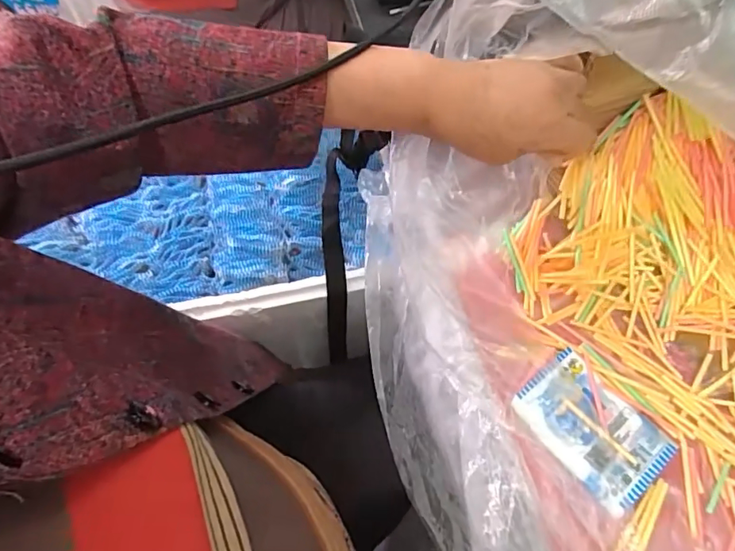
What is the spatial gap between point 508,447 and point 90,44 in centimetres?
36.2

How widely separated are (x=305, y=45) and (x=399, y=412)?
268 mm

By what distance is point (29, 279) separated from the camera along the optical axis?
251 mm

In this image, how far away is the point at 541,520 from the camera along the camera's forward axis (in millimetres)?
337

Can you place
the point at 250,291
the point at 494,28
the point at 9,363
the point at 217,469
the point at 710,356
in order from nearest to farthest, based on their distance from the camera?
the point at 9,363 → the point at 217,469 → the point at 494,28 → the point at 710,356 → the point at 250,291

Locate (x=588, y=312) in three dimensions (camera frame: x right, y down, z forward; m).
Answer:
(0.187, 0.031, 0.425)

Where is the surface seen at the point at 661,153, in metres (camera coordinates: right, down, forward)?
(0.255, -0.105, 0.434)

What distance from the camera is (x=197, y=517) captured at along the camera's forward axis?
25.9 cm

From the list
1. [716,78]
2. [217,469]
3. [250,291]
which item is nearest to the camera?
[716,78]

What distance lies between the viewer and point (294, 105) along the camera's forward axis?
0.301 metres

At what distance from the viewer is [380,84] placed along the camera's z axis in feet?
1.017

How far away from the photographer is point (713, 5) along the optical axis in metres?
0.185

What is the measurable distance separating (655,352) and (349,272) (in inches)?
12.98

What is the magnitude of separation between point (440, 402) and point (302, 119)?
9.99 inches

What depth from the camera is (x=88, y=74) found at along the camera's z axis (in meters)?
0.270

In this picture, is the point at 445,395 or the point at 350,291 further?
the point at 350,291

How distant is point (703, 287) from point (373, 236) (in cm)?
27.9

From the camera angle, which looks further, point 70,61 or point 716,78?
point 70,61

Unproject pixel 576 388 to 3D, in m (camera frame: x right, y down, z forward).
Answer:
(0.162, 0.087, 0.387)

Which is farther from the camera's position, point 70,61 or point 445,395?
point 445,395

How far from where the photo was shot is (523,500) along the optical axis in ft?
1.122

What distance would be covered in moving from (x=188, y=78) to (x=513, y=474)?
330 mm

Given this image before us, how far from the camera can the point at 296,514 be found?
0.352 metres
